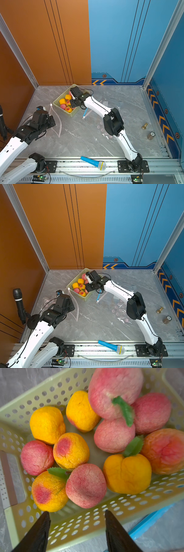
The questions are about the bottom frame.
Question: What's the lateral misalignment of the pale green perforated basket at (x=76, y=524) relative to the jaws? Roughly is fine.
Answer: left by 2 millimeters

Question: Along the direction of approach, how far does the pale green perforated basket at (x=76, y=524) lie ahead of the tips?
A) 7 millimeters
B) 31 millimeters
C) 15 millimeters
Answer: B

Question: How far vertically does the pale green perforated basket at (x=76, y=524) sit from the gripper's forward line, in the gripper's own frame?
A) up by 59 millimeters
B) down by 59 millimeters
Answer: B

